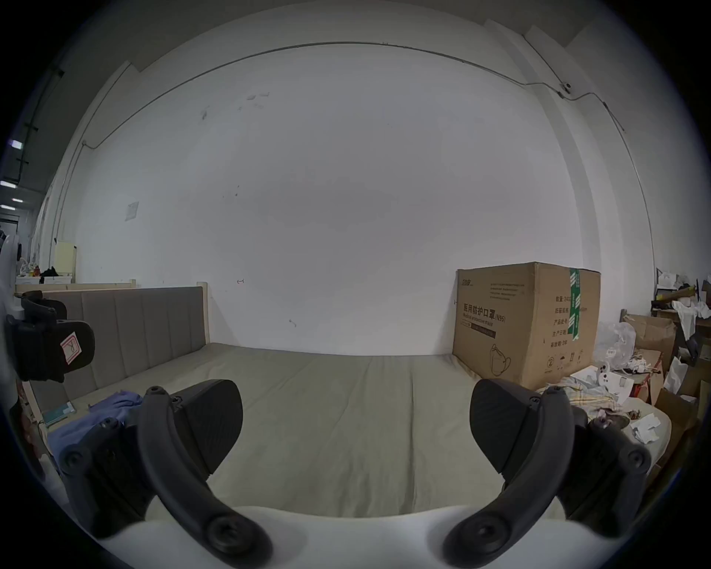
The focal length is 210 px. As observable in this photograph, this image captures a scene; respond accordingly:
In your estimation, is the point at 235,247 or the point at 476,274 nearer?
the point at 476,274

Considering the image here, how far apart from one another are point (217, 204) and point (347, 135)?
3.060 feet

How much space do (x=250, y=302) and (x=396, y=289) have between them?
0.830 metres

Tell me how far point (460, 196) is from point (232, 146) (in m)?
1.552

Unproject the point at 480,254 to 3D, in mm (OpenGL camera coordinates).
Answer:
(755, 184, -1113)

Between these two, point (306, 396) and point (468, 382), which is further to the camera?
point (468, 382)

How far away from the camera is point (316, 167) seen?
3.613 ft

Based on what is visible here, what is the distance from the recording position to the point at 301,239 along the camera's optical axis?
3.647 ft

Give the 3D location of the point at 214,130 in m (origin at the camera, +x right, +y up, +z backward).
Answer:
(-1.087, 1.188, -1.084)

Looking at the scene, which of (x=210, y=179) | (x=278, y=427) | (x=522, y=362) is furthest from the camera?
(x=210, y=179)

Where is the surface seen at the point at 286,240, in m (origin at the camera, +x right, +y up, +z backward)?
(-0.380, 0.248, -1.111)

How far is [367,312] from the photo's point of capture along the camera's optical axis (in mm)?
1123

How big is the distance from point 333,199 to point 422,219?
0.511 meters

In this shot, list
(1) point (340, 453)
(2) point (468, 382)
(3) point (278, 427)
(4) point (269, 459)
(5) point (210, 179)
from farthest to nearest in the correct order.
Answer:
(5) point (210, 179)
(2) point (468, 382)
(3) point (278, 427)
(1) point (340, 453)
(4) point (269, 459)

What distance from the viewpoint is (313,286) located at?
3.667 feet

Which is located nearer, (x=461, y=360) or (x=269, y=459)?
(x=269, y=459)

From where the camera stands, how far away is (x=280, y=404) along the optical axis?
57.9 centimetres

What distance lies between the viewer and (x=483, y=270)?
33.88 inches

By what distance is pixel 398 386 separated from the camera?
74.3 centimetres

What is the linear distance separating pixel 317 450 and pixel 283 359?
2.111 feet

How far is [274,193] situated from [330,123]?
1.950 ft

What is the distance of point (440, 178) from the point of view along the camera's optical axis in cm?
110.0

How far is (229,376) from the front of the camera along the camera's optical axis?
70.5cm
